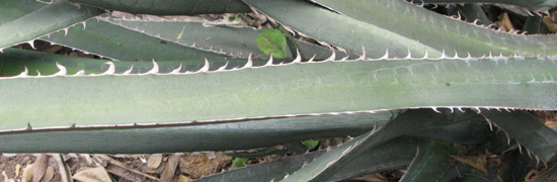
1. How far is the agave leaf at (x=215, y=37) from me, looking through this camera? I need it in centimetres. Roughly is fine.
Approx. 37 centimetres
